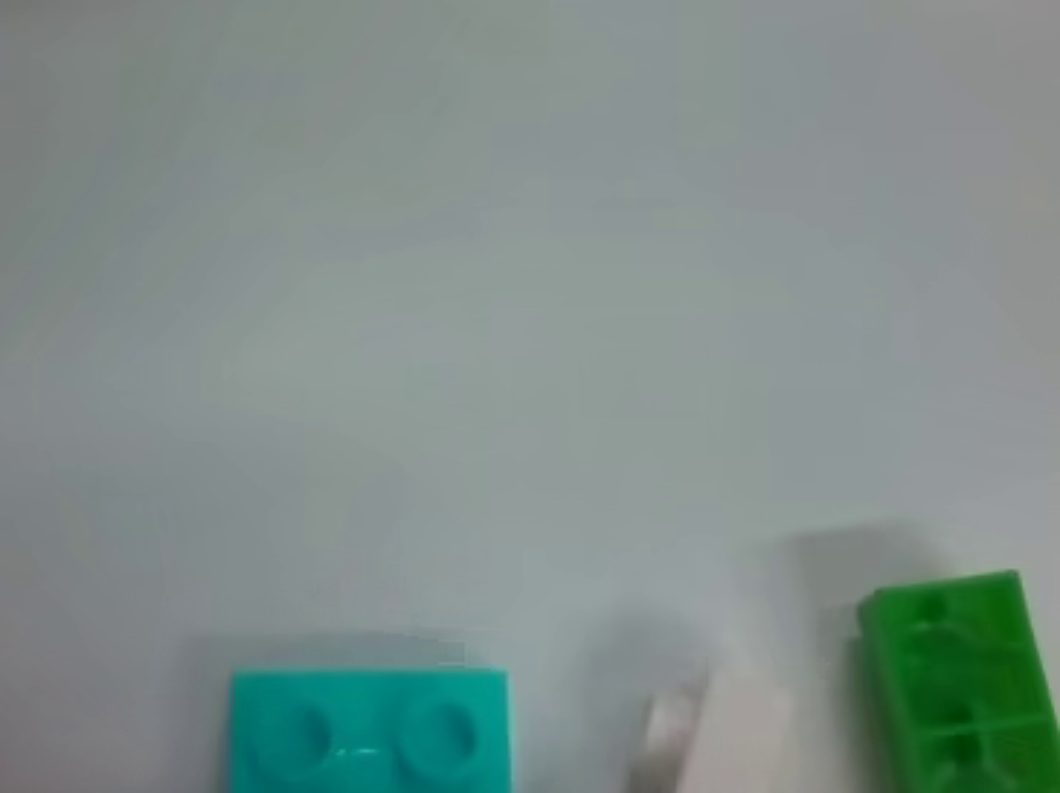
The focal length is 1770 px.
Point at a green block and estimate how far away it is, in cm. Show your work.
Pixel: (948, 649)
Endpoints: (886, 753), (1052, 711)
Apparent span = sqrt((1052 - 886)^2 + (753 - 711)^2) = 171 px
Physical span: about 1.8 cm
Distance from the camera = focal length * physical span / apparent span = 1770 * 1.8 / 171 = 18.6 cm
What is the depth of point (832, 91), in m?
0.231
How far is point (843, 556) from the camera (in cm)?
21.2
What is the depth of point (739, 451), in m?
0.217
